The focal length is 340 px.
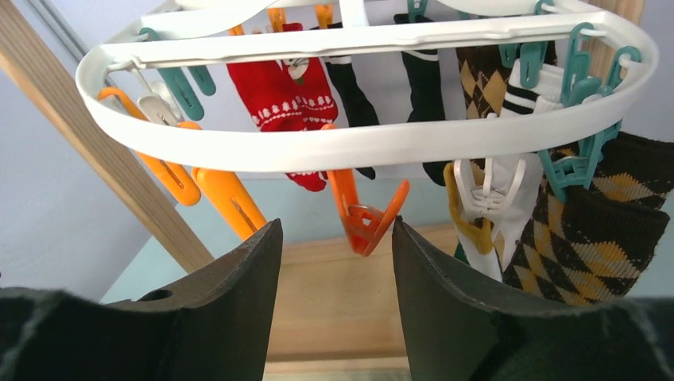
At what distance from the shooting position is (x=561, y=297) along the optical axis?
0.771 feet

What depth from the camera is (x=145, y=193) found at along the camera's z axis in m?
0.433

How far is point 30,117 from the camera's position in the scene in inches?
27.51

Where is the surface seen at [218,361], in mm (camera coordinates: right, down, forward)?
(-25, 36, 71)

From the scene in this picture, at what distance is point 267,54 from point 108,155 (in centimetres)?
27.4

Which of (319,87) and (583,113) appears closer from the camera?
(583,113)

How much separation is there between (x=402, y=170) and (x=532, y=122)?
65.7cm

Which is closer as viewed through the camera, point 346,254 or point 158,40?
point 158,40

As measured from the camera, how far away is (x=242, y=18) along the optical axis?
0.270 meters

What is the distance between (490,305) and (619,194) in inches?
8.84

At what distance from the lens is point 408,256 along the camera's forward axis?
11.6 centimetres

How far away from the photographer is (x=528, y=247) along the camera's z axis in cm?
25.4

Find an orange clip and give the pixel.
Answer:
[361, 218]

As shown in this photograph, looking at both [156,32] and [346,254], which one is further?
[346,254]

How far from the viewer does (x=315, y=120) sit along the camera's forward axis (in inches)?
20.89

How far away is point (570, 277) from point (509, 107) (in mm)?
207

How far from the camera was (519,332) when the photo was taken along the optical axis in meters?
0.047

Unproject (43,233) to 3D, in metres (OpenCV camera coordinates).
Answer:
(-0.633, 0.092, 0.724)
